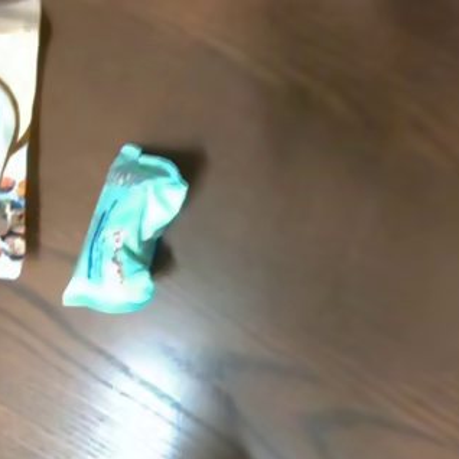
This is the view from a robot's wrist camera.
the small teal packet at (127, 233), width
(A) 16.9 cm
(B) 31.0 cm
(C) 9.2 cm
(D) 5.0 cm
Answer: D
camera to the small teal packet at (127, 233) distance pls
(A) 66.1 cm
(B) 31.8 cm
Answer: B
